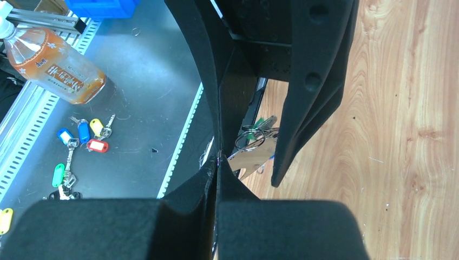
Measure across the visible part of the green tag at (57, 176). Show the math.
Physical size ≈ 4.8 cm
Endpoints: (56, 186), (61, 163)
Size in pixels = sqrt((61 - 56)^2 + (186 - 163)^2) = 24 px
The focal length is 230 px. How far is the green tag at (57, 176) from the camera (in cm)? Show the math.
Distance from the camera = focal length * physical size / size in pixels = 230 * 4.8 / 24 = 46.0 cm
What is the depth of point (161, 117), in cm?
48.1
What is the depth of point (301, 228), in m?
0.031
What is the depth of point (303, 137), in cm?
15.5
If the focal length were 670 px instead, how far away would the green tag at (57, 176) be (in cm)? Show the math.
Distance from the camera = focal length * physical size / size in pixels = 670 * 4.8 / 24 = 134.0 cm
